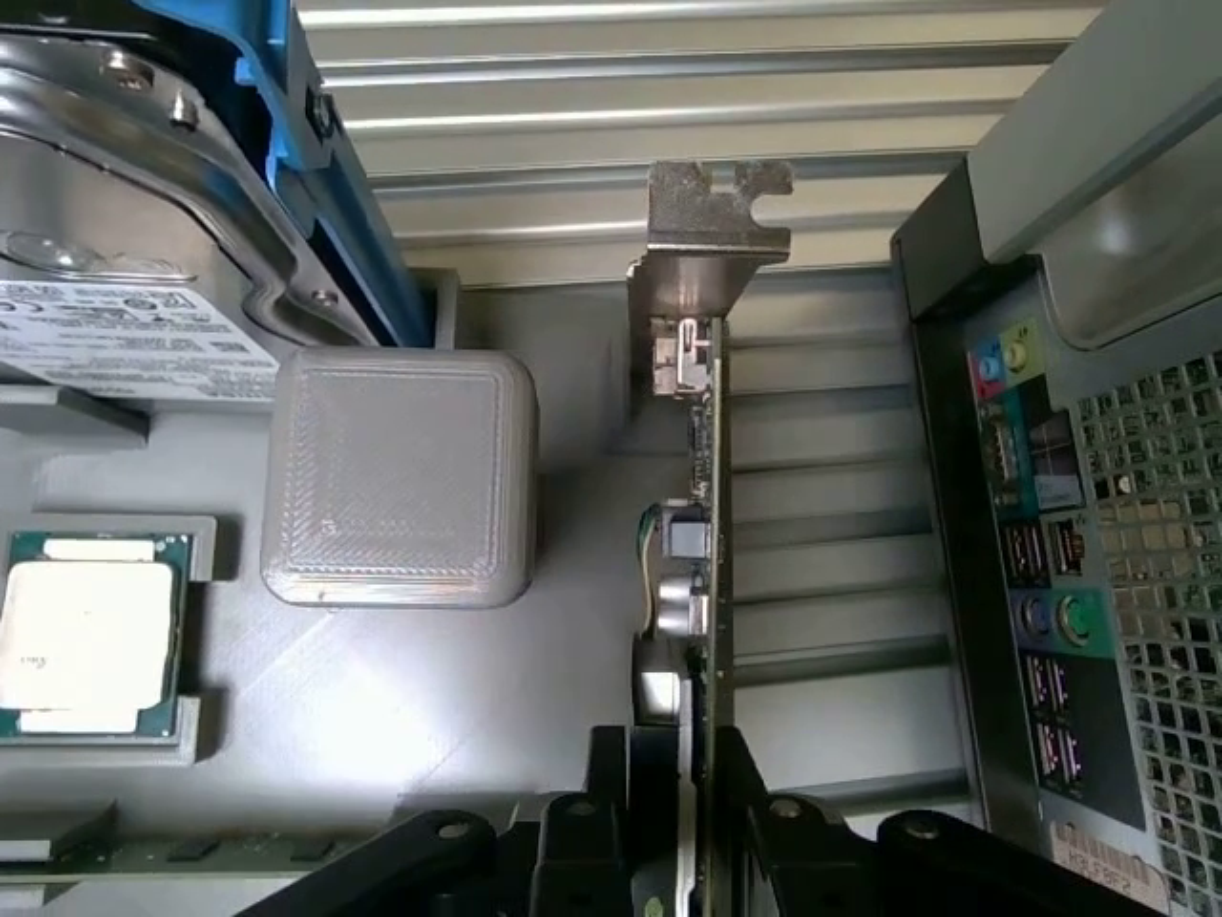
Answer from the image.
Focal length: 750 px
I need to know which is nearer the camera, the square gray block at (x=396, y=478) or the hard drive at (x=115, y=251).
the square gray block
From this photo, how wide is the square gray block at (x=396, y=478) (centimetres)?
2.7 centimetres
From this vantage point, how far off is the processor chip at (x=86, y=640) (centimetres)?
18.7 centimetres
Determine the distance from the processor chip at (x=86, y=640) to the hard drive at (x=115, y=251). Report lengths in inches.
4.9 inches
